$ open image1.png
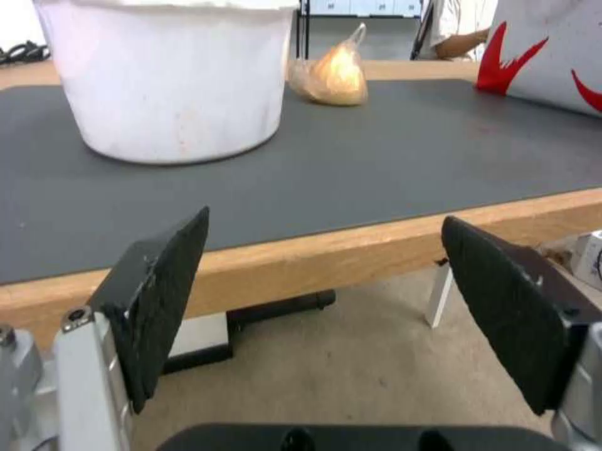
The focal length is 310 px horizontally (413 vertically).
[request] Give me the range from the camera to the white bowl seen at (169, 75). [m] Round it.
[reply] Around 0.21m.
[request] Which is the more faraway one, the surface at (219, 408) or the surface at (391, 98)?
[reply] It's the surface at (219, 408).
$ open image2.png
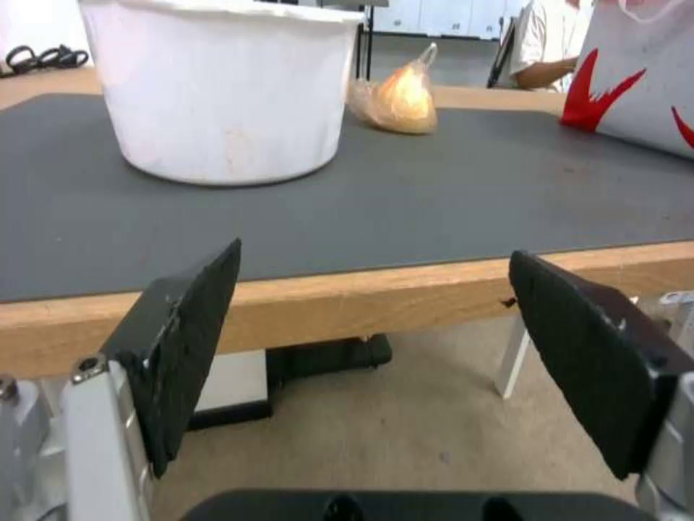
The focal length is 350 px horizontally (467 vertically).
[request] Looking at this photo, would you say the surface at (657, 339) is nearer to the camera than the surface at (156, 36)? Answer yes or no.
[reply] Yes.
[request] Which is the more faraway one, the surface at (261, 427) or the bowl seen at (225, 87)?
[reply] The more distant is the surface at (261, 427).
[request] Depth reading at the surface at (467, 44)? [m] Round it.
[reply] Estimated at 3.22m.
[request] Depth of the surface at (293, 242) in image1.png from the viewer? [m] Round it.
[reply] Around 0.19m.
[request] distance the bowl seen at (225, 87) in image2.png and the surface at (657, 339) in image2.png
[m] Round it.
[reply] About 0.23m apart.
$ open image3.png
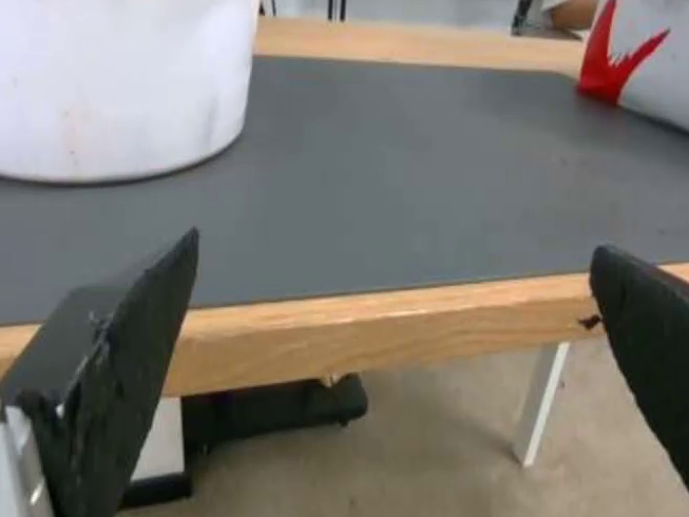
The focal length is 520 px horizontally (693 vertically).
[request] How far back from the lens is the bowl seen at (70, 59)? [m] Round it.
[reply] I'd estimate 0.25m.
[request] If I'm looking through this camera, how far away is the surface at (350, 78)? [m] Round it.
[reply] 0.53m.
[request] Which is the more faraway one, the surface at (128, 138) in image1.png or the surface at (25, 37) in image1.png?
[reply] The surface at (25, 37) in image1.png sits farther back.
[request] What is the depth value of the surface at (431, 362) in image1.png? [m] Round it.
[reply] Approximately 1.14m.
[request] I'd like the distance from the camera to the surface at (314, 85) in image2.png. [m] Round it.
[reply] Looks like 0.25m.
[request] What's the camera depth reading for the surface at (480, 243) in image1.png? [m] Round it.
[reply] 0.10m from the camera.
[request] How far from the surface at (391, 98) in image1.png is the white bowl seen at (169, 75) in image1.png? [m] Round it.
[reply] Approximately 0.34m.
